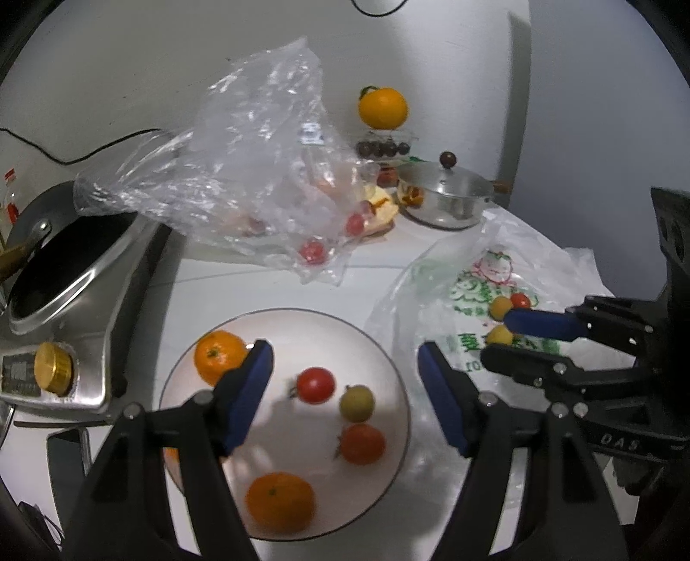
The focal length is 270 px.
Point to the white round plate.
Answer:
[390, 358]

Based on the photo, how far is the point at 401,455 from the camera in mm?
128

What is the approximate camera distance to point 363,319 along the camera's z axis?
253 millimetres

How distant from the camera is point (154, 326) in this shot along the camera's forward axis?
23.8 centimetres

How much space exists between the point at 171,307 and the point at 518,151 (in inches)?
44.01

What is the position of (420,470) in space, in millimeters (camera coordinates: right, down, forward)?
(52, 130, 139)

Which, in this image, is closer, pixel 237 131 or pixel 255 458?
pixel 255 458

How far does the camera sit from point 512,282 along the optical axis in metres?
0.269

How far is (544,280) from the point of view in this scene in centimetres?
25.4

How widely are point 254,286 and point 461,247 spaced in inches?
9.07

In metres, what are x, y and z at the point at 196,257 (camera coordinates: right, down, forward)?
(-0.211, -0.030, 0.335)

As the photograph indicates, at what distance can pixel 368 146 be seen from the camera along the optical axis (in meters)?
0.475

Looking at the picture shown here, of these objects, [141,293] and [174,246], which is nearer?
[141,293]

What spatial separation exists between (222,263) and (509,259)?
0.358 meters

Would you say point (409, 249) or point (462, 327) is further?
point (409, 249)

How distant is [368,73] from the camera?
459 millimetres

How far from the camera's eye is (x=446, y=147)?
65.1 centimetres

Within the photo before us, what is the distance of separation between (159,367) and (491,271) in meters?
0.371
